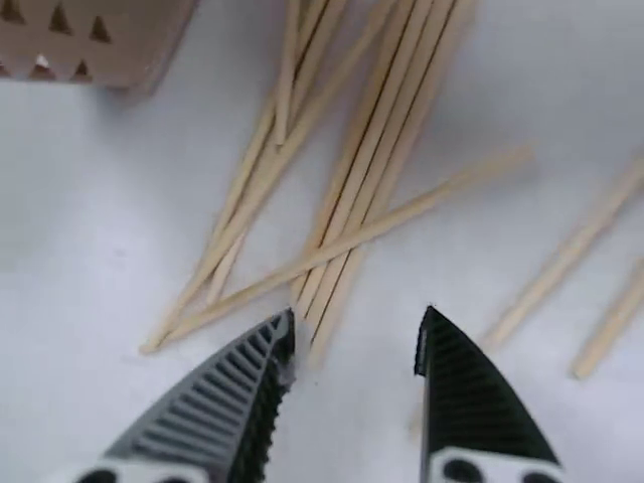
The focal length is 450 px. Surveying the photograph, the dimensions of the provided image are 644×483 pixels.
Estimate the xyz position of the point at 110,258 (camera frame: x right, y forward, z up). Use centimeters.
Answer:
(-10.2, 22.0, -0.7)

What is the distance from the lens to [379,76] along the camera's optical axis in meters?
0.159

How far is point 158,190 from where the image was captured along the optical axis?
201 mm

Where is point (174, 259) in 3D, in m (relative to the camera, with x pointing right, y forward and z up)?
(-0.067, 0.207, -0.007)

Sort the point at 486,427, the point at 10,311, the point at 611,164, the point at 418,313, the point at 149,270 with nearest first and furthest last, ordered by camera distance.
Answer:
the point at 486,427 → the point at 611,164 → the point at 418,313 → the point at 149,270 → the point at 10,311

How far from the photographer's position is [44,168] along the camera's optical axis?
0.722 ft

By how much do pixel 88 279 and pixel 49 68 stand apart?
0.114 meters

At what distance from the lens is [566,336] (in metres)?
0.159

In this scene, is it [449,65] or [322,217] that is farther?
[322,217]

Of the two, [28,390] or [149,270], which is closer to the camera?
[149,270]

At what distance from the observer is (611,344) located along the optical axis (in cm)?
15.5

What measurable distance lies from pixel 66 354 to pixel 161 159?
129 millimetres

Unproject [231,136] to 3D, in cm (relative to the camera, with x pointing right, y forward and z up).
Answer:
(-3.6, 18.3, 4.3)

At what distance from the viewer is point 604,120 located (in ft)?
0.460

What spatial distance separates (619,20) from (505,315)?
9.9 centimetres

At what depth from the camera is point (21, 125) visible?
21.8 cm

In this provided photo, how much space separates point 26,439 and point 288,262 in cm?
22.4

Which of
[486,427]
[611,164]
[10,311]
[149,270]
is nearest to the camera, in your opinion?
[486,427]

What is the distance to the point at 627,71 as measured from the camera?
0.444ft

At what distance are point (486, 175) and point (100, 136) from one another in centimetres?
16.5

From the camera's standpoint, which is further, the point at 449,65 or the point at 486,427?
the point at 449,65

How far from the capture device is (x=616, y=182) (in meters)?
0.143

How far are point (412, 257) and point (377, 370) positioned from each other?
0.168ft
